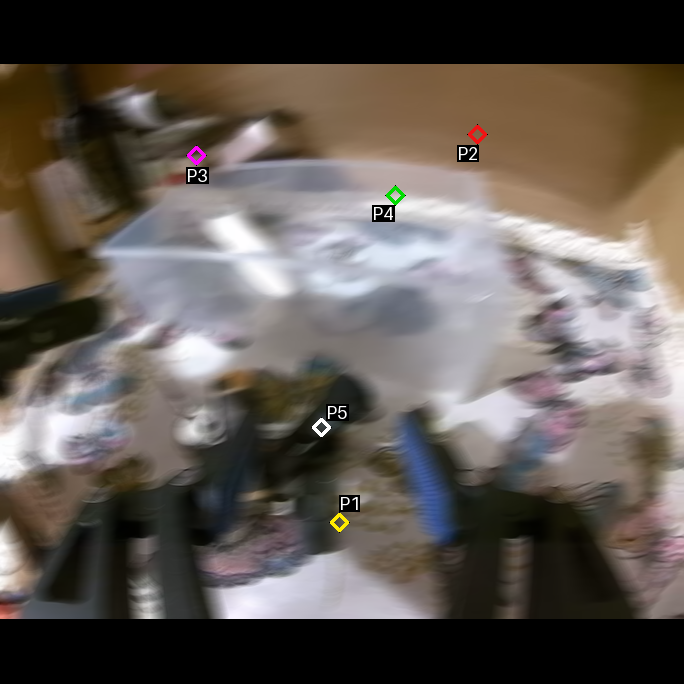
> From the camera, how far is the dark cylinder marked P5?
0.123 m
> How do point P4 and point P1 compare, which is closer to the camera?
Point P1
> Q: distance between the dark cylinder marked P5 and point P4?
0.241 m
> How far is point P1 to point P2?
0.386 m
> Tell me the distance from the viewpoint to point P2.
0.268 m
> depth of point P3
0.273 m
